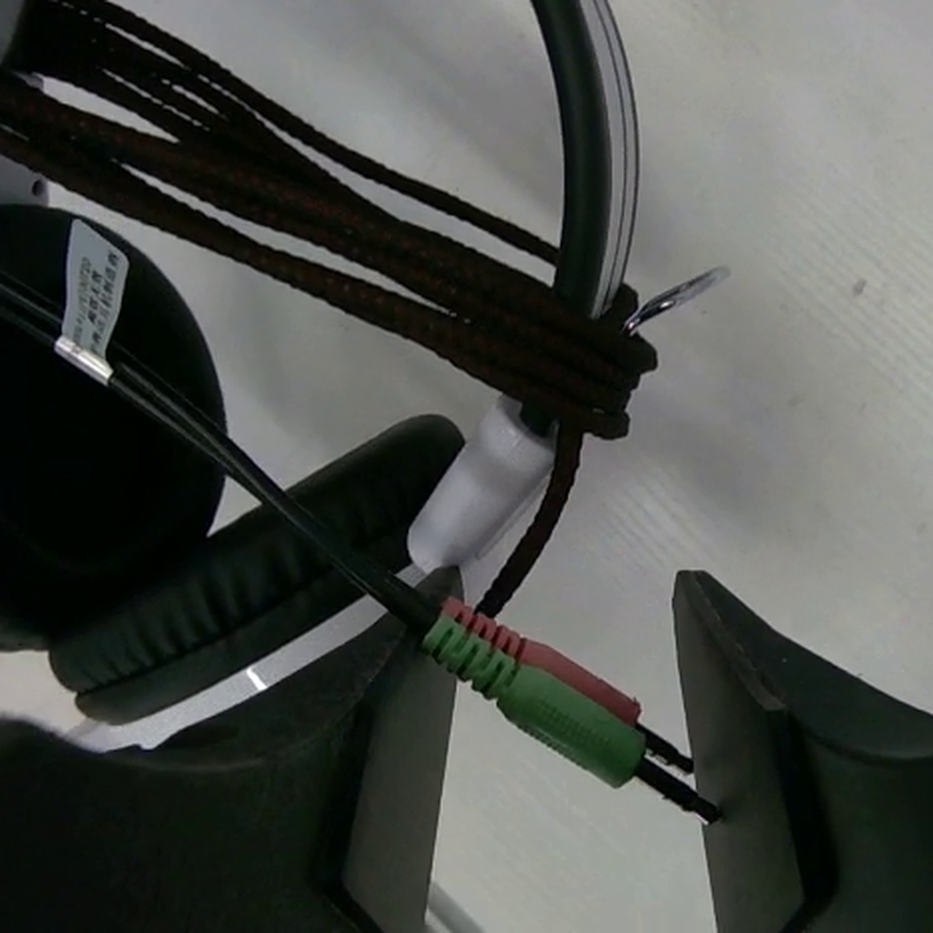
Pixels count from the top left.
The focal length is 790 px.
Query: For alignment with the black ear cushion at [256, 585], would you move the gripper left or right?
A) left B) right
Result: A) left
